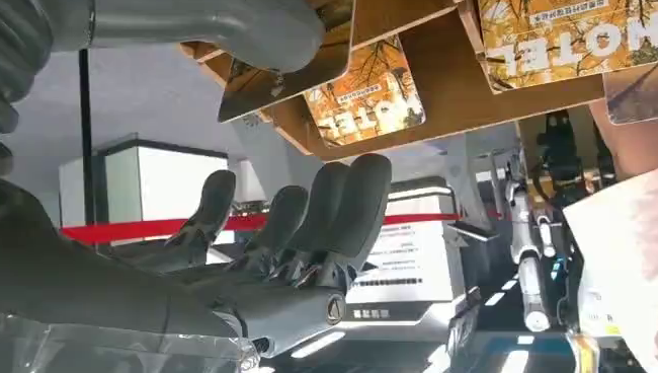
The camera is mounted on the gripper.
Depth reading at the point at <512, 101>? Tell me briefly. Roughly 7 inches.
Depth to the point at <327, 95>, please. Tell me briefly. 8 inches or so.
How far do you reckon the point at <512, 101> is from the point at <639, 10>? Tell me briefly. ~2 inches
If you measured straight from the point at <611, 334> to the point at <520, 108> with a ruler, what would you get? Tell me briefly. Around 73 inches, point to point.
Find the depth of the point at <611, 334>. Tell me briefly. It's 65 inches away.
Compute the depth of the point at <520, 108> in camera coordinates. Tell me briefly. Approximately 7 inches.
